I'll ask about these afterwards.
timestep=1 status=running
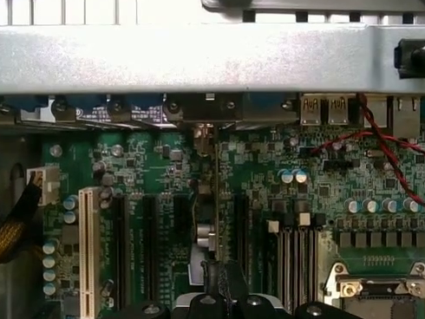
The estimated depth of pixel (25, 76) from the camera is 0.079 m.
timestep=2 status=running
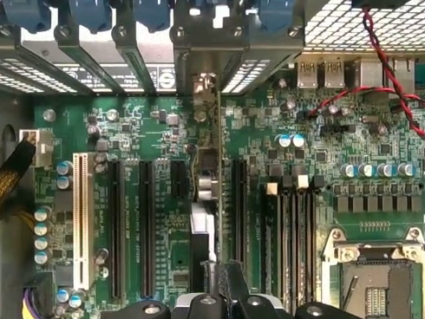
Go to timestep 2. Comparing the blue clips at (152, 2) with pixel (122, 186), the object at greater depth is pixel (122, 186).
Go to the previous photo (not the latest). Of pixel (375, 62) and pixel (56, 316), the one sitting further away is pixel (56, 316).
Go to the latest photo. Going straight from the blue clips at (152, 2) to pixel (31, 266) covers 0.200 m.
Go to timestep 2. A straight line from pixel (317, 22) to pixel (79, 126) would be 0.159 m long.
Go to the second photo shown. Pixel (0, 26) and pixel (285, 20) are 0.098 m apart.
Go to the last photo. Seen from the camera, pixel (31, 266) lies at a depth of 0.226 m.
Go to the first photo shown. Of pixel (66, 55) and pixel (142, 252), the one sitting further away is pixel (142, 252).
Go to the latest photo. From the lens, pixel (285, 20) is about 0.112 m away.
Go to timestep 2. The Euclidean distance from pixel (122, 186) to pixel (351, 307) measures 0.177 m.
